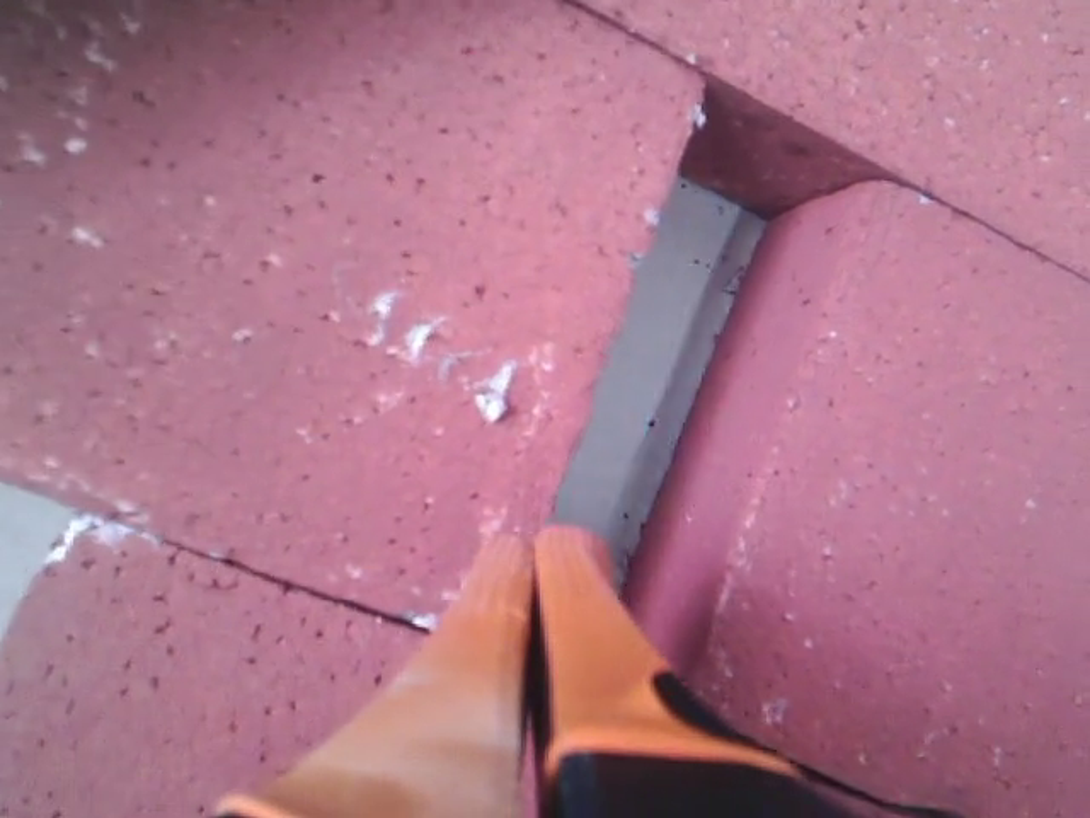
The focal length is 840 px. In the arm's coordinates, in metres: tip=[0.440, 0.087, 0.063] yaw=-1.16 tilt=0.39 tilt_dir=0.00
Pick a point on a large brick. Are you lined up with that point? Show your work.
Large brick: pixel (864, 566)
Spot straight below the gripper: (507, 548)
Error right in the image ≈ 0.072 m
Error up in the image ≈ -0.005 m
Image right, in the arm's axes = (cos(yaw), sin(yaw)) = (cos(-1.16), sin(-1.16)) = (0.399, -0.917)
Image up, in the arm's axes = (-sin(yaw), cos(yaw)) = (0.917, 0.399)
Move = error right * image right + error up * image up = 0.072 * (0.399, -0.917) + (-0.005) * (0.917, 0.399) = (0.024, -0.068) m
Target = tip + move = (0.440, 0.087) + (0.024, -0.068) = (0.464, 0.019) m
Distance to move = sqrt(0.024^2 + (-0.068)^2) = 0.072 m
Lined up (within 0.02 m)? 0.072 >= 0.02, so no
